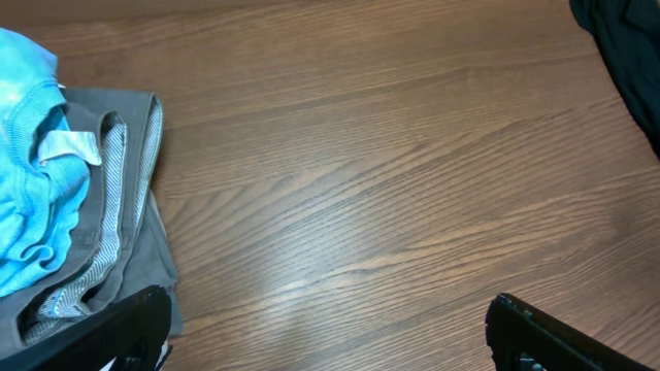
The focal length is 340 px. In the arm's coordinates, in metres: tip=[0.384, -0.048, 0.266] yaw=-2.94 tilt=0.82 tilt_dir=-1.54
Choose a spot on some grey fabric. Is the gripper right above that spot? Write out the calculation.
Grey fabric: at (84, 120)
Going straight down, the gripper lands at: (281, 305)
Gap right in the image ≈ -0.167 m
Gap up in the image ≈ 0.134 m
Image right, in the arm's axes = (cos(yaw), sin(yaw)) = (cos(-2.94), sin(-2.94)) = (-0.980, -0.200)
Image up, in the arm's axes = (-sin(yaw), cos(yaw)) = (0.200, -0.980)
Move = gap right × image right + gap up × image up = -0.167 × (-0.980, -0.200) + 0.134 × (0.200, -0.980) = (0.190, -0.098) m
Target = tip + move = (0.384, -0.048) + (0.190, -0.098) = (0.574, -0.146) m
Distance to move = √(0.190² + (-0.098)²) = 0.214 m
Lined up (within 0.02 m)? 0.214 ≥ 0.02, so no
